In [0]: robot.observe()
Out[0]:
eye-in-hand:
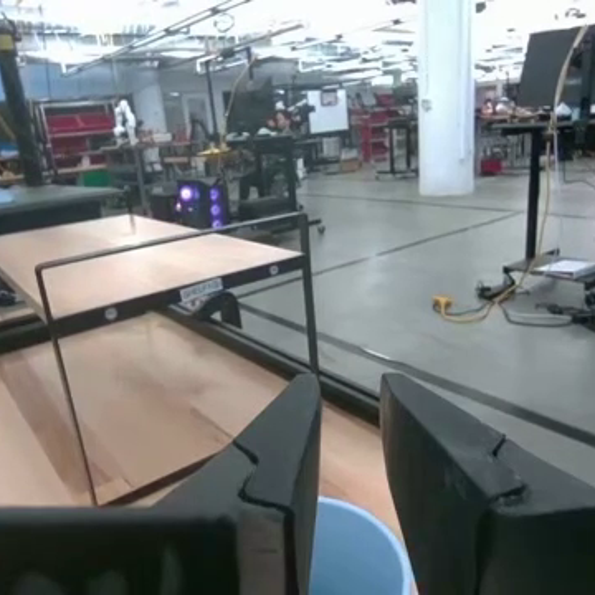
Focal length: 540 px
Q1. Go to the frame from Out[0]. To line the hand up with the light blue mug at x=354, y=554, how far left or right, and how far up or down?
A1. Right by 1.4 cm, down by 12.9 cm.

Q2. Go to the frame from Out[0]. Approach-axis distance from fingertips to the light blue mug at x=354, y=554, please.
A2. ~8.2 cm.

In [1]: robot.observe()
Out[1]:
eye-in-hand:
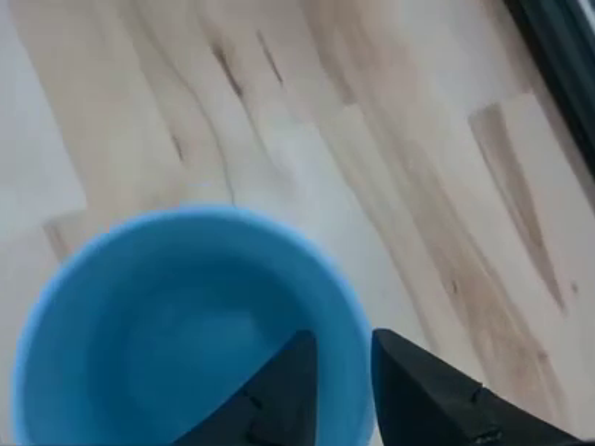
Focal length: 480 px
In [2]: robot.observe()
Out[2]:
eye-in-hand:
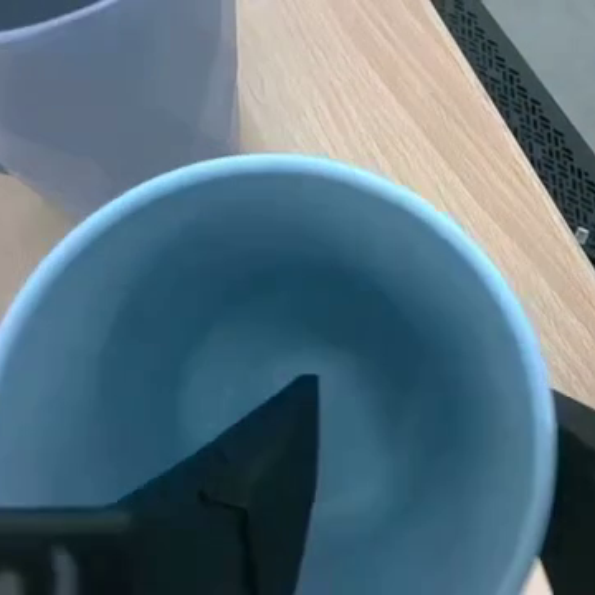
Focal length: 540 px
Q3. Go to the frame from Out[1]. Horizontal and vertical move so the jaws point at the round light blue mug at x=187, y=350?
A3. Left by 5.3 cm, down by 3.9 cm.

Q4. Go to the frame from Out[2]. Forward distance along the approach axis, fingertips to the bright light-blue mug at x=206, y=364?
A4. ~3.0 cm.

